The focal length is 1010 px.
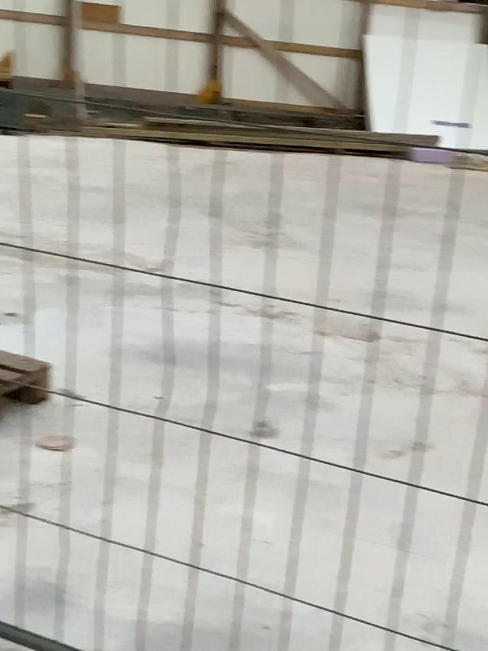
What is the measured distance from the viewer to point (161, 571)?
2.84 meters

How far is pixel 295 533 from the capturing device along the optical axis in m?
3.11

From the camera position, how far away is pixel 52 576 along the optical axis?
2.78 metres

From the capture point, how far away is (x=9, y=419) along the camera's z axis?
12.8ft

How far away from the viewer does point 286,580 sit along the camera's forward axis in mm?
2828

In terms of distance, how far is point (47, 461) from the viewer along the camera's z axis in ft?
11.6
